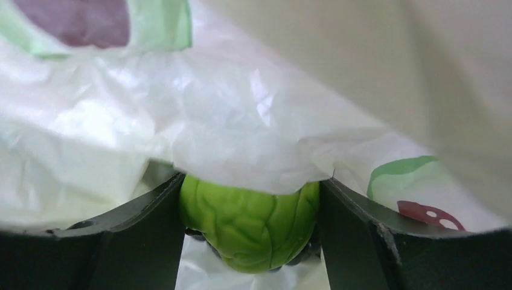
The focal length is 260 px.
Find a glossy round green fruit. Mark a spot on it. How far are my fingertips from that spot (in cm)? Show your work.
Where the fingertips would meet: pixel (252, 176), depth ≈ 14.9 cm
Glossy round green fruit: pixel (256, 225), depth ≈ 10.1 cm
Forward = object depth − fingertip depth = 10.1 − 14.9 = -4.8 cm
Right of the fingertips ≈ 0.2 cm
Down from the fingertips ≈ 1.4 cm
Distance = √(forward² + right² + down²) = √((-4.8)² + 0.2² + 1.4²) = 5.0 cm
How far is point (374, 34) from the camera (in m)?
0.219
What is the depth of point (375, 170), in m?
0.195
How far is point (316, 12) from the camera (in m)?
0.217
